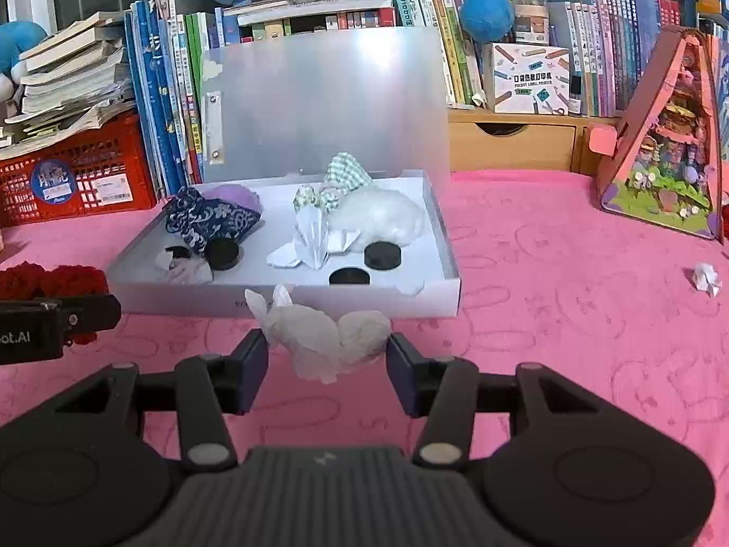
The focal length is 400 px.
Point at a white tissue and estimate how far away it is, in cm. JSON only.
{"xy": [325, 348], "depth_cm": 13.7}
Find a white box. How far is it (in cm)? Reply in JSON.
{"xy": [527, 79], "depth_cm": 45.4}
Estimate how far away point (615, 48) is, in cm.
42.9
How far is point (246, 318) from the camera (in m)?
0.30
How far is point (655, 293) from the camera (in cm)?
26.8
